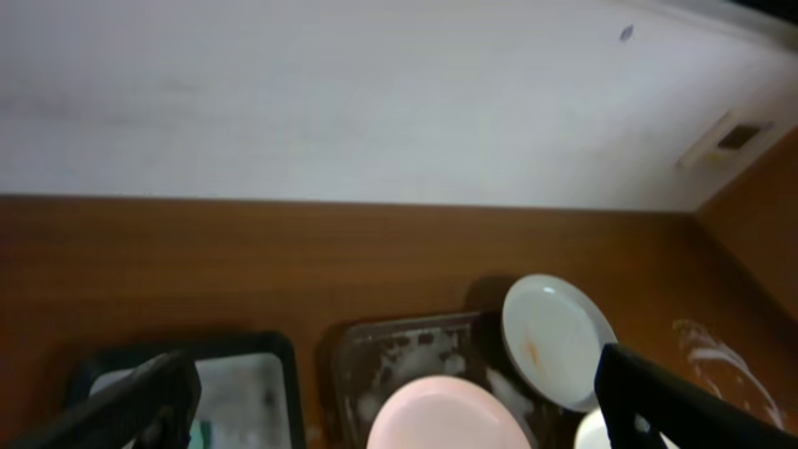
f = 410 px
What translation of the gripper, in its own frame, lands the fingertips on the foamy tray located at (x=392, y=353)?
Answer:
Left 0.4 inches, then down 11.0 inches, then forward 11.7 inches.
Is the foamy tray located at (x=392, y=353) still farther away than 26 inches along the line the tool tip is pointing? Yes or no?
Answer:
No.
